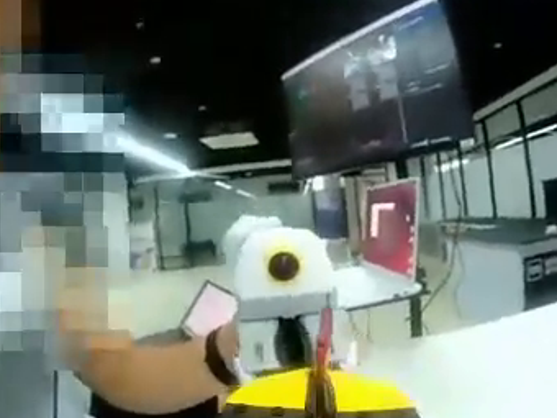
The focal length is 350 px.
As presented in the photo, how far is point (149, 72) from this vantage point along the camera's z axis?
299.5cm

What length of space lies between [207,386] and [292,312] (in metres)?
0.22

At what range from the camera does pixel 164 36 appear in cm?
247.4

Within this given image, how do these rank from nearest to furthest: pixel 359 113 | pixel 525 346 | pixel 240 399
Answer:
pixel 240 399
pixel 525 346
pixel 359 113

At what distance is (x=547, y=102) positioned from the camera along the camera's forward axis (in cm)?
302.2

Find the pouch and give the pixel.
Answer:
(323,338)

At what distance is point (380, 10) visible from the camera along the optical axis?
7.520 feet

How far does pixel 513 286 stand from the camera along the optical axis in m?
1.90

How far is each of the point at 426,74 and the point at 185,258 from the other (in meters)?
4.43

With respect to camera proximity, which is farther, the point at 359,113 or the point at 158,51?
the point at 158,51

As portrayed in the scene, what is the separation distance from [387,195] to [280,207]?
3927 millimetres

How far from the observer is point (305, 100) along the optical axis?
1000mm

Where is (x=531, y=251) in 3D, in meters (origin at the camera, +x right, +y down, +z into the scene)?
(1.603, 0.279, 1.780)

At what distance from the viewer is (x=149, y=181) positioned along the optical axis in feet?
15.44

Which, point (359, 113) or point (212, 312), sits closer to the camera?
point (359, 113)

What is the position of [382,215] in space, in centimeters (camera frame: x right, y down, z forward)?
(28.0, 1.8, 91.0)

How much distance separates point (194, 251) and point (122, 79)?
2.51 m

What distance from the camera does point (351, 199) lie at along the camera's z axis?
5.98m
